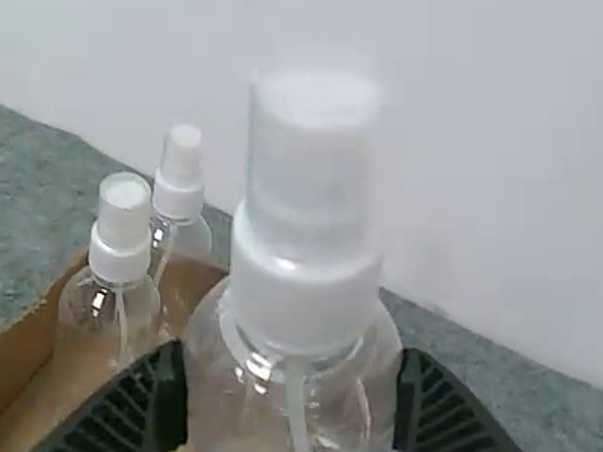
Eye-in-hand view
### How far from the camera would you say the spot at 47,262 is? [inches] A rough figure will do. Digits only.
16

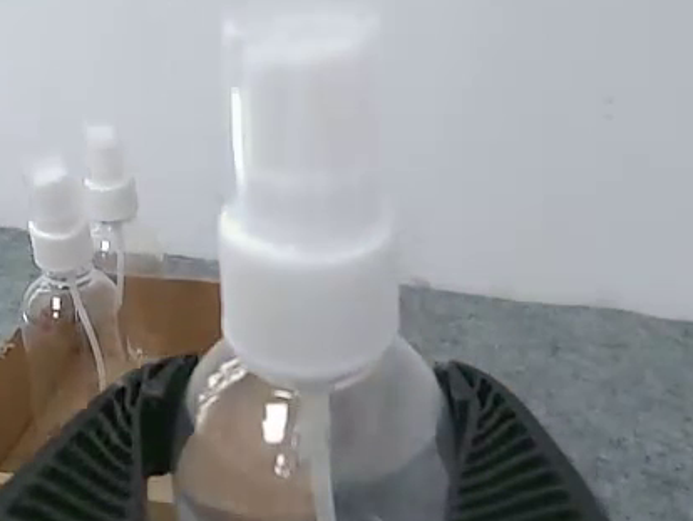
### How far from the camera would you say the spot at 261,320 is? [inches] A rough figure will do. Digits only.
4

